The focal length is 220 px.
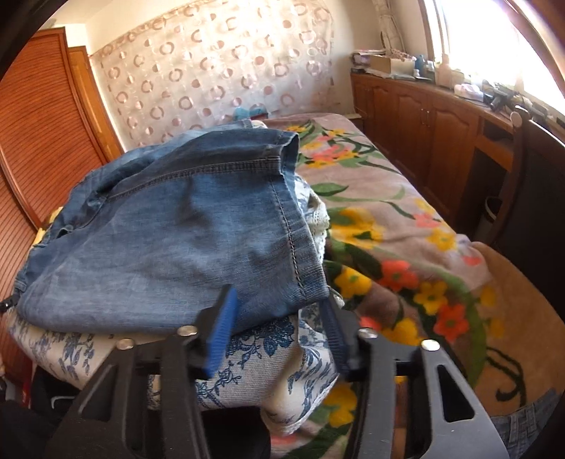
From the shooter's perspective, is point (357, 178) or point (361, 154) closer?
point (357, 178)

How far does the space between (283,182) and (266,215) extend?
0.046 metres

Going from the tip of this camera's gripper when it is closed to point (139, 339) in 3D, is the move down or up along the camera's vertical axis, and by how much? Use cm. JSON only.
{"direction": "down", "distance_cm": 4.0}

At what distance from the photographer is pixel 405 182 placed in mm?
617

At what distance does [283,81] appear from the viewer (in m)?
1.643

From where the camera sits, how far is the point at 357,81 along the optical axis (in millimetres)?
1526

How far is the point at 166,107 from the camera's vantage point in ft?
5.501

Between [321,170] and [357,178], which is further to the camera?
[321,170]

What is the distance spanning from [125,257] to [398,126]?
164.6cm

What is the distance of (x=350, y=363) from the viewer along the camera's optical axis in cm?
6.1

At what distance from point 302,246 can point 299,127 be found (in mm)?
1184

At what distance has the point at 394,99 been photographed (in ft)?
3.671

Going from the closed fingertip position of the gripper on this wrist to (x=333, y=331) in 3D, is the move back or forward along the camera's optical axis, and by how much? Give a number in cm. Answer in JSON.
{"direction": "back", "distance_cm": 4.8}

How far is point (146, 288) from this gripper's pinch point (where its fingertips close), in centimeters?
10.1

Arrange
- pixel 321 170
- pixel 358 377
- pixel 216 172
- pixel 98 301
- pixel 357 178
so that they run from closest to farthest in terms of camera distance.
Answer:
pixel 358 377, pixel 98 301, pixel 216 172, pixel 357 178, pixel 321 170

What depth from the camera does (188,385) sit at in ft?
0.162

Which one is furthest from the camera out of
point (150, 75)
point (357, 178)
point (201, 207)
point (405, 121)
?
point (150, 75)

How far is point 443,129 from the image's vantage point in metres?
0.774

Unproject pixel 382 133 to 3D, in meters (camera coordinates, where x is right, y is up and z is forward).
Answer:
(0.875, 0.820, 1.497)

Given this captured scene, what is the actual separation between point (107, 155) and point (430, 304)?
177.4cm

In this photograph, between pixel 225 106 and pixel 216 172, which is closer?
pixel 216 172

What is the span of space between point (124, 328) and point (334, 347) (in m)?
0.139

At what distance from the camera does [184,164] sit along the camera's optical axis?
0.749ft

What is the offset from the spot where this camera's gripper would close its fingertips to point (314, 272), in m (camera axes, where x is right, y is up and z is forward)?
(0.020, 0.015, -0.012)

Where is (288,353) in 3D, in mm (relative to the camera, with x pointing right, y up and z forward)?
(7, -64, 103)

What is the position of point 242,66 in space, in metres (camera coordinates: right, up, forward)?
(-0.306, 1.519, 1.523)

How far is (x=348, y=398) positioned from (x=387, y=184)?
1.940 feet
